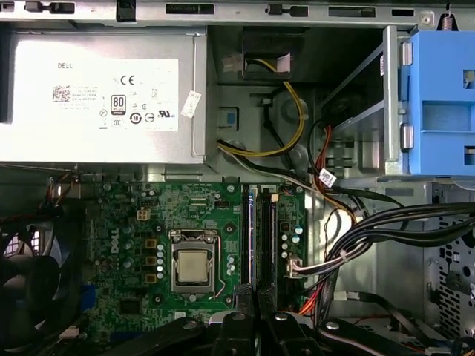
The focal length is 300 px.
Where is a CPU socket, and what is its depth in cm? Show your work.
Location: (194, 246)
Endpoints: (193, 230), (193, 294)
Size in the image = 294 - 230 = 64 px
Real size ~ 6.6 cm
Distance = focal length * real size / size in the image = 300 * 6.6 / 64 = 30.9 cm
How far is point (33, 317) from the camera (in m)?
0.21
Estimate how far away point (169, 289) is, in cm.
30.9
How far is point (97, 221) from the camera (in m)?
0.31
